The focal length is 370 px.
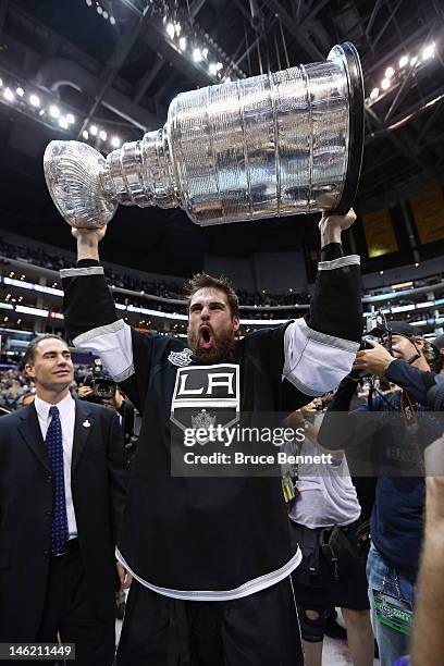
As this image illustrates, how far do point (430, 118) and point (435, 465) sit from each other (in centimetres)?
1360

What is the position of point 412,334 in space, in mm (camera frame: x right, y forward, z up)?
(915, 1757, -8)

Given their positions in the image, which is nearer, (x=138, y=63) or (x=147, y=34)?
(x=147, y=34)

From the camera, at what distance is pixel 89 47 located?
30.2 feet

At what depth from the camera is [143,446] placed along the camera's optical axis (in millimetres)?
1113

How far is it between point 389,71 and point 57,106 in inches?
286

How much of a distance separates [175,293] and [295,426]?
22.0 m

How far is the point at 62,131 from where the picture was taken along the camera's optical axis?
348 inches

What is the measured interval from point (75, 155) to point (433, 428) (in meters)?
1.59

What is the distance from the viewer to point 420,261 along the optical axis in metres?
20.3

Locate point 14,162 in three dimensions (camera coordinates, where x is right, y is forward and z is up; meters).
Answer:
(-7.46, 13.20, 6.13)

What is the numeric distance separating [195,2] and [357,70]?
7267 millimetres

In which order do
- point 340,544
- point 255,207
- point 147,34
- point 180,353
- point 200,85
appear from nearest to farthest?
1. point 255,207
2. point 180,353
3. point 340,544
4. point 147,34
5. point 200,85

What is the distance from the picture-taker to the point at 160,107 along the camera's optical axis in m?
10.2

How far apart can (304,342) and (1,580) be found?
5.31 ft

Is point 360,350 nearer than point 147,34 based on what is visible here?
Yes

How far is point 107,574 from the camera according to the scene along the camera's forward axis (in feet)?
5.31

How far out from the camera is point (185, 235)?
68.7ft

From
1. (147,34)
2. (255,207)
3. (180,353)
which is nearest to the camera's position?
(255,207)

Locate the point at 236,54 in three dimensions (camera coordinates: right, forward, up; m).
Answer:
(0.29, 7.29, 5.53)

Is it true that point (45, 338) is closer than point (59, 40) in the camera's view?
Yes

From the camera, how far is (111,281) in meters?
20.7

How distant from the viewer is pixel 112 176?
1.00 meters
